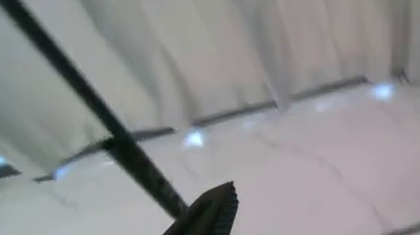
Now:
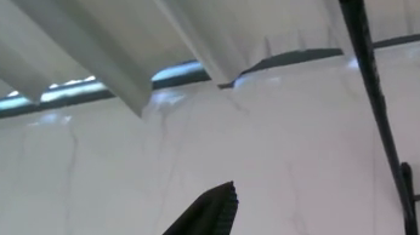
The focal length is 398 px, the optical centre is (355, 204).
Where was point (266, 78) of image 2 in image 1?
[93, 164]
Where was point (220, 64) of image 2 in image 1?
[30, 156]
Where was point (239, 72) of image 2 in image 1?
[59, 161]
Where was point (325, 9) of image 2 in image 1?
[147, 91]
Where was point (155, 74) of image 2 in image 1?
out of view
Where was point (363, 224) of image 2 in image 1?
out of view
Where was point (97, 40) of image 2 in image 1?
out of view
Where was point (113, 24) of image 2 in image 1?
out of view
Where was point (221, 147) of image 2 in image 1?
out of view
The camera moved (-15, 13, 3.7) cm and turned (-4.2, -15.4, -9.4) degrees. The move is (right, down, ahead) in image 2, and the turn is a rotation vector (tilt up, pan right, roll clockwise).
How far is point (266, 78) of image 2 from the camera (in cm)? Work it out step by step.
Match in image 1: (93, 164)
Lens distortion: small
Without the rotation = (93, 164) rotated by (4.2, 15.4, 9.4) degrees = (234, 111)
Disparity in y = 111 - 78 = 33 px
Pixels from centre = 111 - 204 = -93 px
Depth = (focal length · move down - pixels from centre · move ahead) / disparity = (398 · 13 - (-93) · 3.7) / 33 = (5174 - (-344.1)) / 33 = 5518.1 / 33 = 167.2 cm
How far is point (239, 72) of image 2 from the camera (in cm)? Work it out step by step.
Match in image 1: (59, 161)
Lens distortion: small
Without the rotation = (59, 161) rotated by (4.2, 15.4, 9.4) degrees = (209, 105)
Disparity in y = 105 - 72 = 33 px
Pixels from centre = 105 - 204 = -99 px
Depth = (focal length · move down - pixels from centre · move ahead) / disparity = (398 · 13 - (-99) · 3.7) / 33 = (5174 - (-366.3)) / 33 = 5540.3 / 33 = 167.9 cm
